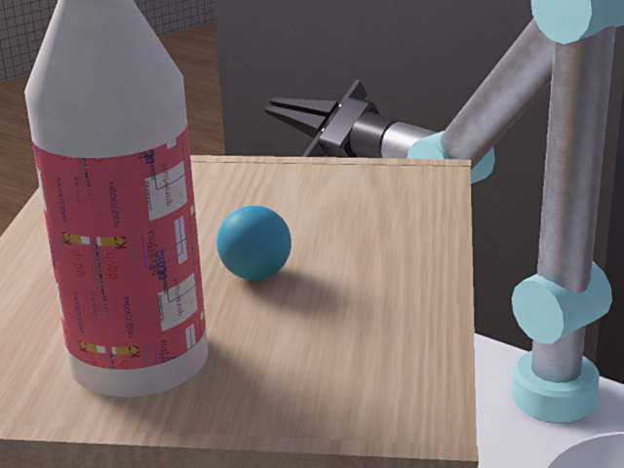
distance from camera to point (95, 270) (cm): 47.6
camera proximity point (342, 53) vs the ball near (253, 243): ball near (253, 243)
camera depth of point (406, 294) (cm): 57.7
